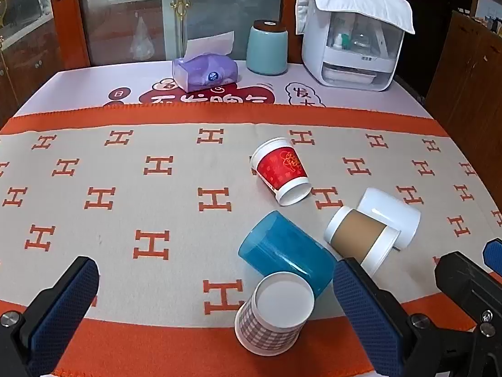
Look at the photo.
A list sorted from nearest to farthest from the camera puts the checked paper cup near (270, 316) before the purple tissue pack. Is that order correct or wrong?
correct
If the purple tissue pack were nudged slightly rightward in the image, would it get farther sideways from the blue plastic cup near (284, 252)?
no
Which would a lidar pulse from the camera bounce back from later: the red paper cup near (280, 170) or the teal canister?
the teal canister
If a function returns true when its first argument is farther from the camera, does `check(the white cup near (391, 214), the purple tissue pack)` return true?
no
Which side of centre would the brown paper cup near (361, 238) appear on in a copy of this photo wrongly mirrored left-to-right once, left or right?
left
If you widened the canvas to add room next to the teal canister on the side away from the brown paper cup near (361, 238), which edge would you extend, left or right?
left
